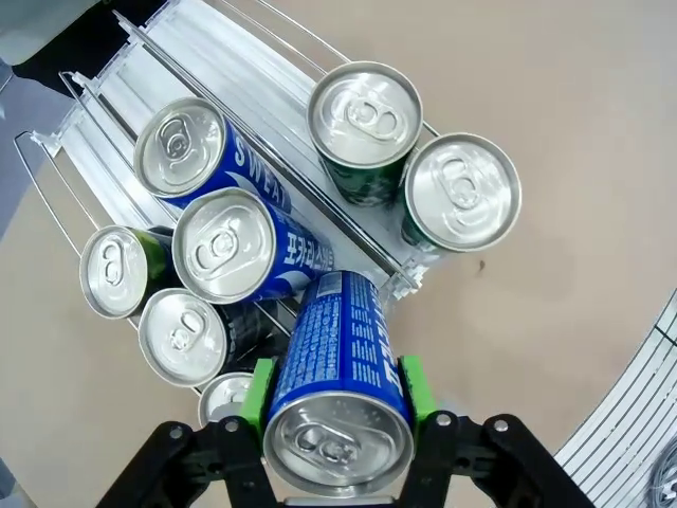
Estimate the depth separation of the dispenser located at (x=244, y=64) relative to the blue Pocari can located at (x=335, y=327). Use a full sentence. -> The offset in depth of the dispenser located at (x=244, y=64) relative to the blue Pocari can located at (x=335, y=327) is 16.2 cm.
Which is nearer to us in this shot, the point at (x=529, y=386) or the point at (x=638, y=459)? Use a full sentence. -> From the camera's viewpoint, the closer of the point at (x=529, y=386) and the point at (x=638, y=459) is the point at (x=529, y=386).
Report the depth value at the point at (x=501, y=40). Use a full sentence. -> In this image, the depth of the point at (x=501, y=40) is roughly 29.4 cm.
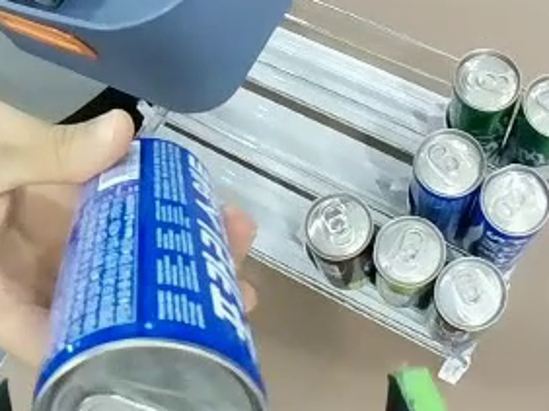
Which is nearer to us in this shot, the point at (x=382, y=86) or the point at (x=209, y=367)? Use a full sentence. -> From the camera's viewpoint, the closer of the point at (x=382, y=86) and the point at (x=209, y=367) is the point at (x=209, y=367).
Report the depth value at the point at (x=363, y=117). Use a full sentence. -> In this image, the depth of the point at (x=363, y=117) is roughly 65.7 cm.
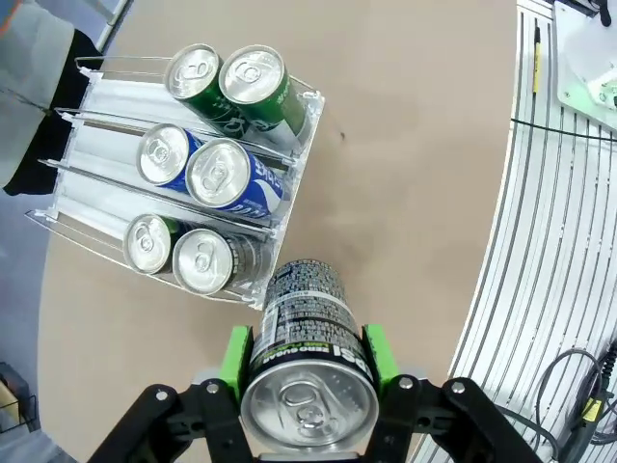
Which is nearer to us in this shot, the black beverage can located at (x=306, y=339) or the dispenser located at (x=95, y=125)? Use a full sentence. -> From the camera's viewpoint, the closer of the black beverage can located at (x=306, y=339) and the dispenser located at (x=95, y=125) is the black beverage can.
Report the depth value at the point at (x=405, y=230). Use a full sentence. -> In this image, the depth of the point at (x=405, y=230) is roughly 36.1 cm.
